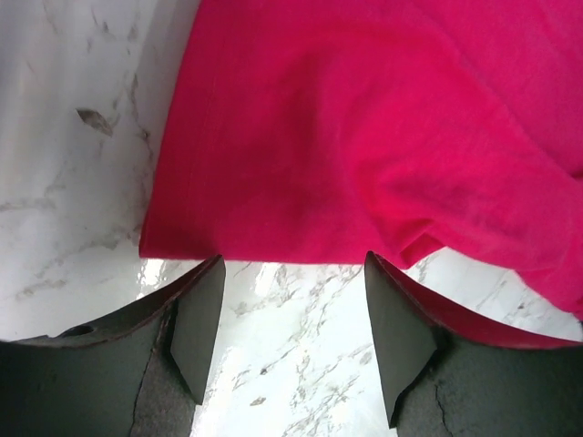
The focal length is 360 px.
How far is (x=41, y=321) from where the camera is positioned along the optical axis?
140 mm

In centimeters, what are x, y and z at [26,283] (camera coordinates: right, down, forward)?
(-10.1, 2.4, 13.2)

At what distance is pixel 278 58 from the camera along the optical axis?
5.83 inches

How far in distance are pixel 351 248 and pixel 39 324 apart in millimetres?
147

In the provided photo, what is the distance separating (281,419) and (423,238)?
0.524 feet

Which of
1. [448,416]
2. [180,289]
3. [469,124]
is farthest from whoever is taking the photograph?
[469,124]

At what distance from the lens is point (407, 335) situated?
0.305ft

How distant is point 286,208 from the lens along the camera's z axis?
17.3 cm

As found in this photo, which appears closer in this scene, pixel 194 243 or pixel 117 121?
pixel 117 121

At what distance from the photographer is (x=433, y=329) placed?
2.99 inches

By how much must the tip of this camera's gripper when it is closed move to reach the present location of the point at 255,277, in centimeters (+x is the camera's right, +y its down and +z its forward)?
(-2.0, 1.1, 3.9)

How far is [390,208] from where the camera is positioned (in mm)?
210

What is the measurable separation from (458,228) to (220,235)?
0.536 ft

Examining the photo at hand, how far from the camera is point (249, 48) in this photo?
14.0cm

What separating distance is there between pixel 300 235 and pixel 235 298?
48 millimetres

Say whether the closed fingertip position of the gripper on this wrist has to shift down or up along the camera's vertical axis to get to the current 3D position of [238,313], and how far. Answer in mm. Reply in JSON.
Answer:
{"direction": "down", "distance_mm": 32}

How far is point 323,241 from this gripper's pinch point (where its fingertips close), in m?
0.043

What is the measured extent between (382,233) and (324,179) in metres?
0.057

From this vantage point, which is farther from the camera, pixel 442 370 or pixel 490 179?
pixel 490 179

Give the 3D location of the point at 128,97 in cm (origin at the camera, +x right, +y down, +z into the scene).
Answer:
(-6.0, -4.4, 12.7)

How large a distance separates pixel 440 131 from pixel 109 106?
176 millimetres

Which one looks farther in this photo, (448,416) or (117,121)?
(117,121)

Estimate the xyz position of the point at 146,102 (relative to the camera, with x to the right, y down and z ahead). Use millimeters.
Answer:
(-55, -43, 130)

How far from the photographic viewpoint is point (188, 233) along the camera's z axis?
154 mm

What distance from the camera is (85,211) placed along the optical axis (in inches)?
5.24

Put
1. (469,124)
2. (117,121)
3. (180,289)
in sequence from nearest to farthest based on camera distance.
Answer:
(180,289) → (117,121) → (469,124)

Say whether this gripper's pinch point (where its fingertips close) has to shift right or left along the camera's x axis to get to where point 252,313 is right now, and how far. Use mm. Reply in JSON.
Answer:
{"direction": "left", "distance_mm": 23}
